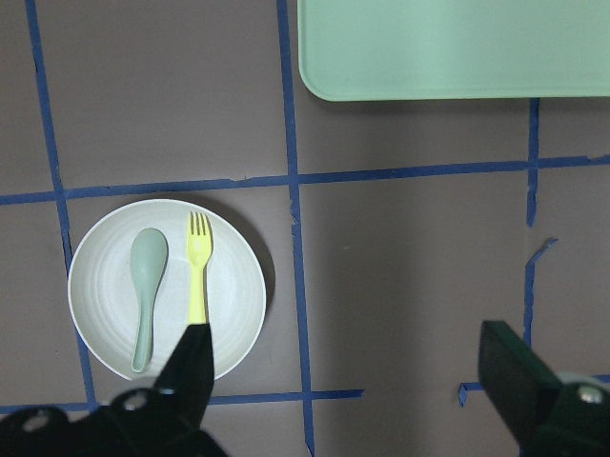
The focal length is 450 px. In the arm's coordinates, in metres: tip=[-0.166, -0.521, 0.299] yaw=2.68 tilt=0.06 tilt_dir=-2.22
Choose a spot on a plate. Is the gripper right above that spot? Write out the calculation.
Plate: at (102, 299)
Going straight down, the gripper lands at: (327, 221)
Gap right in the picture ≈ -0.236 m
Gap up in the picture ≈ -0.078 m
Picture right, in the arm's axes = (cos(yaw), sin(yaw)) = (cos(2.68), sin(2.68)) = (-0.895, 0.445)
Picture up, in the arm's axes = (-sin(yaw), cos(yaw)) = (-0.445, -0.895)
Move = gap right * picture right + gap up * picture up = -0.236 * (-0.895, 0.445) + (-0.078) * (-0.445, -0.895) = (0.246, -0.035) m
New position = tip + move = (-0.166, -0.521) + (0.246, -0.035) = (0.080, -0.556) m
Length of the move = sqrt(0.246^2 + (-0.035)^2) = 0.248 m
Lined up (within 0.02 m)? 0.248 >= 0.02, so no
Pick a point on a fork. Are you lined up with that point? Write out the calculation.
Fork: at (197, 228)
Going straight down, the gripper lands at: (327, 221)
Gap right in the picture ≈ -0.131 m
Gap up in the picture ≈ -0.003 m
Picture right, in the arm's axes = (cos(yaw), sin(yaw)) = (cos(2.68), sin(2.68)) = (-0.895, 0.445)
Picture up, in the arm's axes = (-sin(yaw), cos(yaw)) = (-0.445, -0.895)
Move = gap right * picture right + gap up * picture up = -0.131 * (-0.895, 0.445) + (-0.003) * (-0.445, -0.895) = (0.119, -0.056) m
New position = tip + move = (-0.166, -0.521) + (0.119, -0.056) = (-0.047, -0.577) m
Length of the move = sqrt(0.119^2 + (-0.056)^2) = 0.132 m
Lined up (within 0.02 m)? 0.132 >= 0.02, so no
